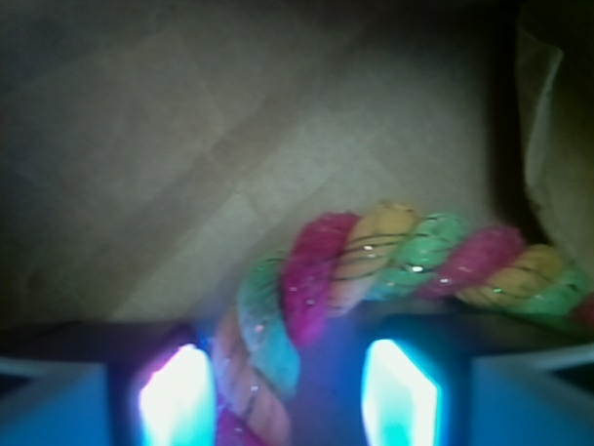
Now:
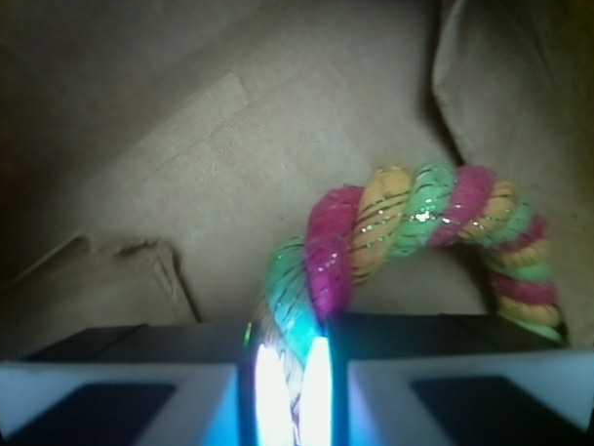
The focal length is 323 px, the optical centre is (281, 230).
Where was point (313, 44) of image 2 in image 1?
[348, 135]
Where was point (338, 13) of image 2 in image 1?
[376, 87]
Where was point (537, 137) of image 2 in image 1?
out of view
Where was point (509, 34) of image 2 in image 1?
[580, 93]
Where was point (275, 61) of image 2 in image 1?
[299, 168]
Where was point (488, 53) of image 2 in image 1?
[563, 120]
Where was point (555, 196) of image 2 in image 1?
out of view
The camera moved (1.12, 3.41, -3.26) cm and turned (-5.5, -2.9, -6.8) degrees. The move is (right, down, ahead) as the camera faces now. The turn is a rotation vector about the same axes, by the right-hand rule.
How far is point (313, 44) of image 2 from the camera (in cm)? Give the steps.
Same point in image 1: (348, 135)
Lens distortion: small
Corrected for the turn = (348, 135) rotated by (5.5, 2.9, 6.8) degrees = (381, 109)
Shift in x = 381 - 313 = 68 px
Pixels from centre = 381 - 281 = 100 px
Depth = (focal length * move right - pixels from centre * move ahead) / shift = (323 * 1.12 - 100 * (-3.26)) / 68 = (361.76 - (-326)) / 68 = 687.76 / 68 = 10.1 cm
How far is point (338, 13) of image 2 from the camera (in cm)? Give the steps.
Same point in image 1: (376, 87)
Lens distortion: too large to triangulate
Estimated depth ≈ 10.2 cm
